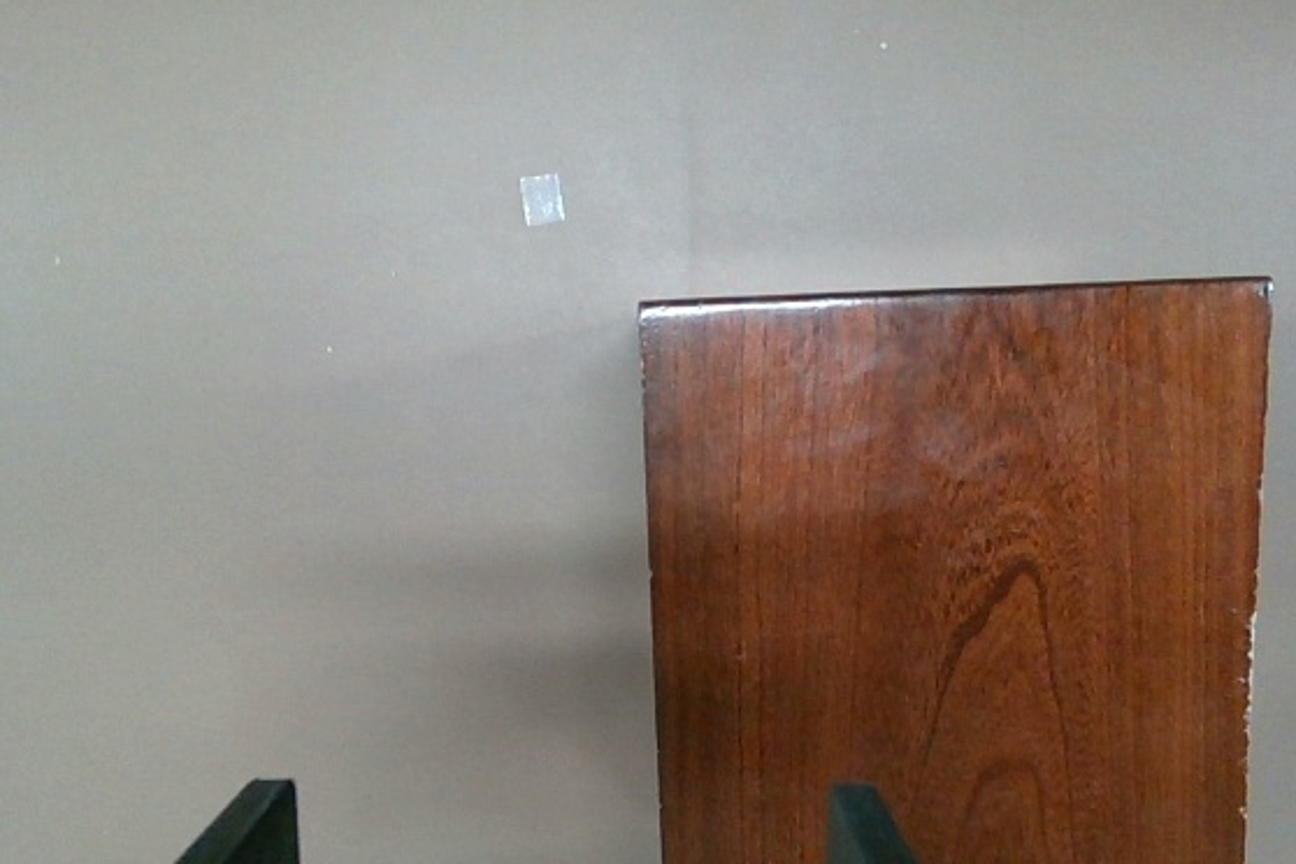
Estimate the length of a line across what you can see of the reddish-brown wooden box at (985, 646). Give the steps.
True span: about 25.2 cm
Opposite edges: (655, 662), (1249, 635)
Span in pixels = sqrt((1249 - 655)^2 + (662 - 635)^2) = 595 px
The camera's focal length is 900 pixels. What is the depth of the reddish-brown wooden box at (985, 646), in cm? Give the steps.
Distance = focal length * true span / span in pixels = 900 * 25.2 / 595 = 38.1 cm
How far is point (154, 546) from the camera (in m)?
0.589
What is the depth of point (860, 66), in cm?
54.7
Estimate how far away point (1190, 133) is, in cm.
54.9
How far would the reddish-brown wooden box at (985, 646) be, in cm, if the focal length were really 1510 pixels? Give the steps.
Distance = focal length * true span / span in pixels = 1510 * 25.2 / 595 = 64.0 cm
